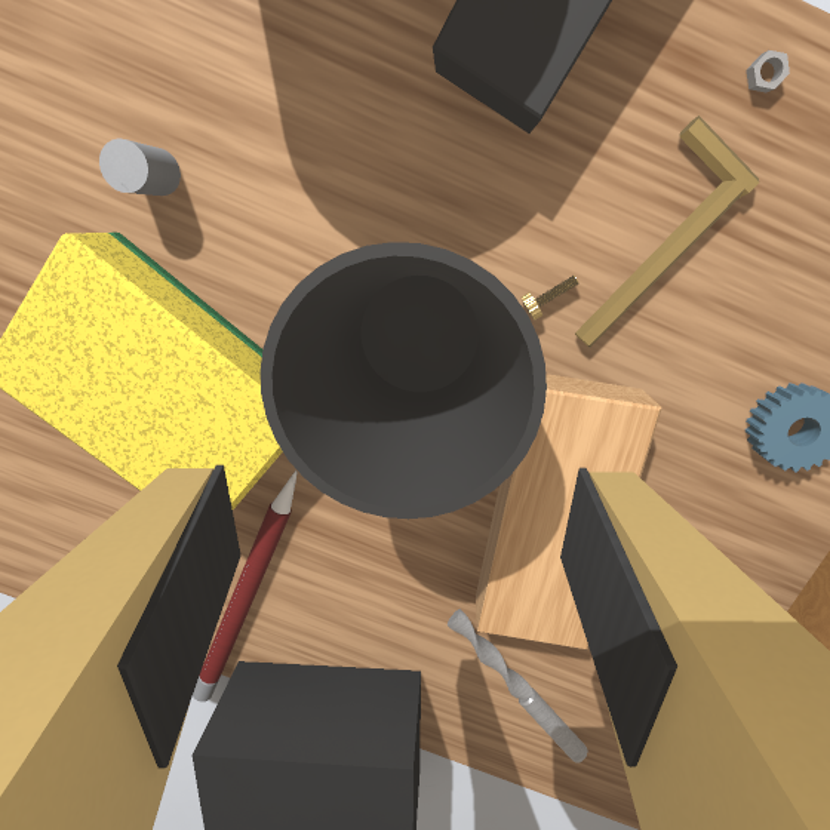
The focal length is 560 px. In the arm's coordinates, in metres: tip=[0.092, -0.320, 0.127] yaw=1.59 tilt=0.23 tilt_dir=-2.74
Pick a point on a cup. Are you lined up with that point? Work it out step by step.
Cup: pixel (403, 380)
Spot straight below the gripper: (434, 339)
Error right in the image ≈ -0.010 m
Error up in the image ≈ -0.016 m
Image right, in the arm's axes = (cos(yaw), sin(yaw)) = (cos(1.59), sin(1.59)) = (-0.019, 1.000)
Image up, in the arm's axes = (-sin(yaw), cos(yaw)) = (-1.000, -0.019)
Move = error right × image right + error up × image up = -0.010 × (-0.019, 1.000) + (-0.016) × (-1.000, -0.019) = (0.016, -0.010) m
Target = tip + move = (0.092, -0.320) + (0.016, -0.010) = (0.108, -0.330) m
Length of the move = √(0.016² + (-0.010)²) = 0.019 m
Lined up (within 0.02 m)? 0.019 < 0.02, so yes
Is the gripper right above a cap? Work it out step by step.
Cap: pixel (140, 168)
Spot straight below the gripper: (434, 339)
Error right in the image ≈ -0.093 m
Error up in the image ≈ 0.054 m
Image right, in the arm's axes = (cos(yaw), sin(yaw)) = (cos(1.59), sin(1.59)) = (-0.019, 1.000)
Image up, in the arm's axes = (-sin(yaw), cos(yaw)) = (-1.000, -0.019)
Move = error right × image right + error up × image up = -0.093 × (-0.019, 1.000) + 0.054 × (-1.000, -0.019) = (-0.052, -0.094) m
Target = tip + move = (0.092, -0.320) + (-0.052, -0.094) = (0.040, -0.414) m
Length of the move = √((-0.052)² + (-0.094)²) = 0.107 m
Lined up (within 0.02 m)? 0.107 ≥ 0.02, so no
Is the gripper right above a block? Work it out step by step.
Block: pixel (541, 506)
Spot straight below the gripper: (434, 339)
Error right in the image ≈ 0.042 m
Error up in the image ≈ -0.056 m
Image right, in the arm's axes = (cos(yaw), sin(yaw)) = (cos(1.59), sin(1.59)) = (-0.019, 1.000)
Image up, in the arm's axes = (-sin(yaw), cos(yaw)) = (-1.000, -0.019)
Move = error right × image right + error up × image up = 0.042 × (-0.019, 1.000) + (-0.056) × (-1.000, -0.019) = (0.055, 0.043) m
Target = tip + move = (0.092, -0.320) + (0.055, 0.043) = (0.147, -0.277) m
Length of the move = √(0.055² + 0.043²) = 0.070 m
Lined up (within 0.02 m)? 0.070 ≥ 0.02, so no
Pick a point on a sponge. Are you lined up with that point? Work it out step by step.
Sponge: pixel (137, 366)
Spot straight below the gripper: (434, 339)
Error right in the image ≈ -0.098 m
Error up in the image ≈ -0.008 m
Image right, in the arm's axes = (cos(yaw), sin(yaw)) = (cos(1.59), sin(1.59)) = (-0.019, 1.000)
Image up, in the arm's axes = (-sin(yaw), cos(yaw)) = (-1.000, -0.019)
Move = error right × image right + error up × image up = -0.098 × (-0.019, 1.000) + (-0.008) × (-1.000, -0.019) = (0.010, -0.098) m
Target = tip + move = (0.092, -0.320) + (0.010, -0.098) = (0.102, -0.418) m
Length of the move = √(0.010² + (-0.098)²) = 0.099 m
Lined up (within 0.02 m)? 0.099 ≥ 0.02, so no
